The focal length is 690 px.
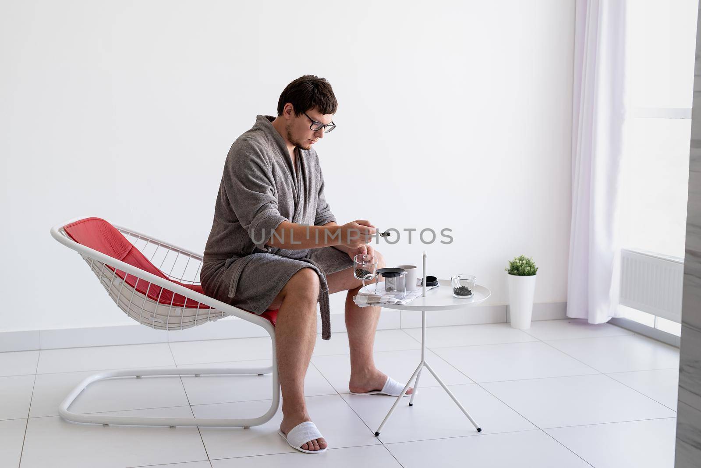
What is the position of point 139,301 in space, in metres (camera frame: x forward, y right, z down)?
(2.33, -0.72, 0.23)

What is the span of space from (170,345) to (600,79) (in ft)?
8.13

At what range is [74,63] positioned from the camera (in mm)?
3096

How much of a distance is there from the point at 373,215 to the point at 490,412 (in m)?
1.38

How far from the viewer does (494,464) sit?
2014 mm

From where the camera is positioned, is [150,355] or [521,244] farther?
[521,244]

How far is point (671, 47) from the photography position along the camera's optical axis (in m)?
3.32

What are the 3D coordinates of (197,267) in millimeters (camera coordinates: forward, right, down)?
(3312, -738, 164)

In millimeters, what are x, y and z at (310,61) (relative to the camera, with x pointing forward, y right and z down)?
(3363, -197, -848)

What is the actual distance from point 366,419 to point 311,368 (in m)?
0.60

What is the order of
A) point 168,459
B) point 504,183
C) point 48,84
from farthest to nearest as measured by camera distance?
point 504,183, point 48,84, point 168,459

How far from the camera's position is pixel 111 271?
230cm

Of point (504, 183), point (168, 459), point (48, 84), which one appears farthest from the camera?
point (504, 183)

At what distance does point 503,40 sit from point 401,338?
5.36 feet

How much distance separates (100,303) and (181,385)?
0.82 meters

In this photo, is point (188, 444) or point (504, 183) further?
point (504, 183)

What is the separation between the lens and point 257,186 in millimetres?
2264

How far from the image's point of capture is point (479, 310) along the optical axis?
369 cm

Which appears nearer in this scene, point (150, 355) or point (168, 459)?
point (168, 459)

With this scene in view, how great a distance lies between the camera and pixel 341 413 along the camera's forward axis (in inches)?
95.1

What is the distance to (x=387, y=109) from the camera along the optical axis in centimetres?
348

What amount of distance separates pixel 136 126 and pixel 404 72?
4.40 ft

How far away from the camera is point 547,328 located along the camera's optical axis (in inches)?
142
